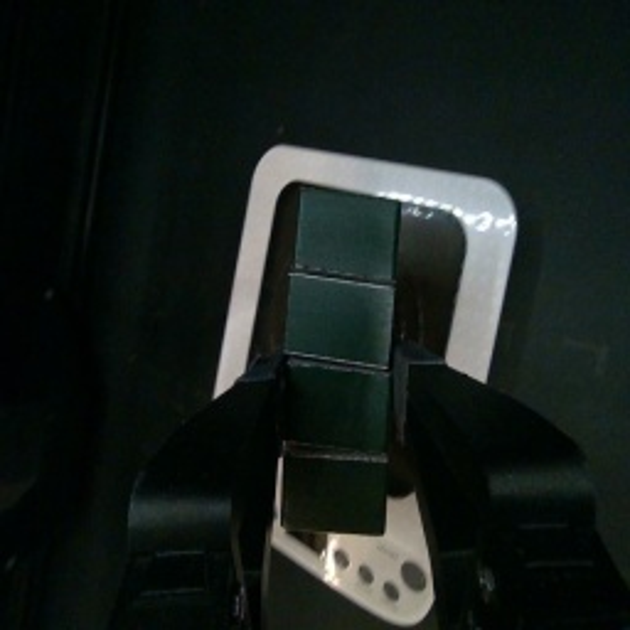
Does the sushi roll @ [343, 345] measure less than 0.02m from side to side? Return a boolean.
false
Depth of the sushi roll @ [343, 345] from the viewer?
about 5.1in
